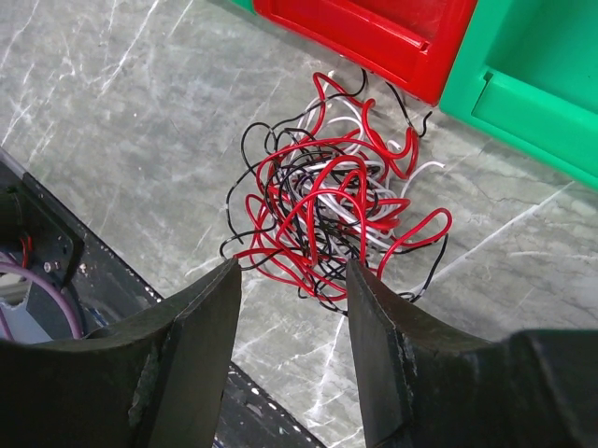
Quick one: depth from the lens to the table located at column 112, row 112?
roughly 315 mm
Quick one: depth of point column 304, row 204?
roughly 198 mm
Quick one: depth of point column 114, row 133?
roughly 315 mm
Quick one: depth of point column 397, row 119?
roughly 209 mm
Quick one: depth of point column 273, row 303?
roughly 253 mm
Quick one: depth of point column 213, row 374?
roughly 106 mm
